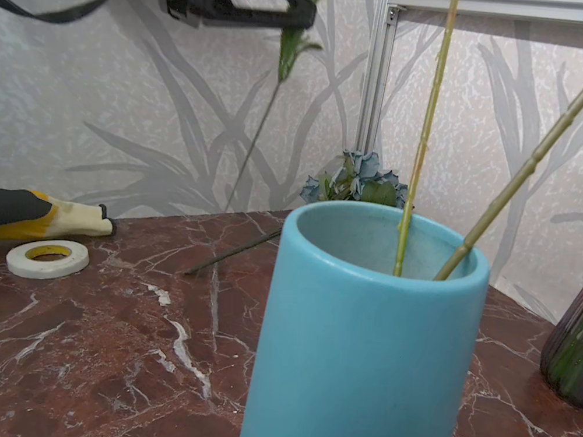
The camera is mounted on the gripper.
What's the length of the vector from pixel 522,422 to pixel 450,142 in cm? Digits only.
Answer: 50.9
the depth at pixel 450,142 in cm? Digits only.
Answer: 71.9
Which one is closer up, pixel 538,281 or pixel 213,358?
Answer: pixel 213,358
